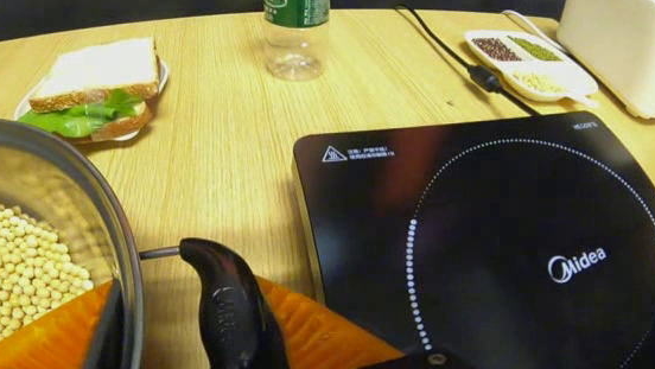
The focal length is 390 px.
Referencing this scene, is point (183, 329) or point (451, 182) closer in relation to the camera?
point (183, 329)

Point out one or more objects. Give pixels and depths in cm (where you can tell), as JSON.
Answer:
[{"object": "plate", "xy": [165, 88]}, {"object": "power cable", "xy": [449, 53]}, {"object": "black induction cooktop", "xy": [485, 254], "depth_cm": 17.5}, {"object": "small divided dish", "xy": [528, 64]}, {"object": "white box", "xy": [628, 35]}]

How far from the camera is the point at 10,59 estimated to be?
0.338m

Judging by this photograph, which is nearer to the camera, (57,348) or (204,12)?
(57,348)

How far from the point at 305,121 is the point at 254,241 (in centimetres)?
13.5

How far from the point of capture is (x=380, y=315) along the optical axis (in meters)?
0.149

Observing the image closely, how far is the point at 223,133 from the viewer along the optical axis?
0.292 metres

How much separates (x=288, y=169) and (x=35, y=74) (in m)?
0.338

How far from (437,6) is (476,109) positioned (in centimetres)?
35.7

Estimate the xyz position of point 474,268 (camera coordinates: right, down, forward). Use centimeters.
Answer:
(7.5, 4.7, 16.9)

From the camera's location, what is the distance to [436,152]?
0.225m

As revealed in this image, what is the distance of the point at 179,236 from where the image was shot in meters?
0.217

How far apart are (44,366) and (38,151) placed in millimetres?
138

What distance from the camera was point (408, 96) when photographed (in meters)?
0.356

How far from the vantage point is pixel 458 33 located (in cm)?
49.1

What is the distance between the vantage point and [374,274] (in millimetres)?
162

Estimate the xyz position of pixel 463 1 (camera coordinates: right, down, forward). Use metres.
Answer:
(0.284, -0.342, 0.591)

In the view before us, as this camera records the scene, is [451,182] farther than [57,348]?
Yes
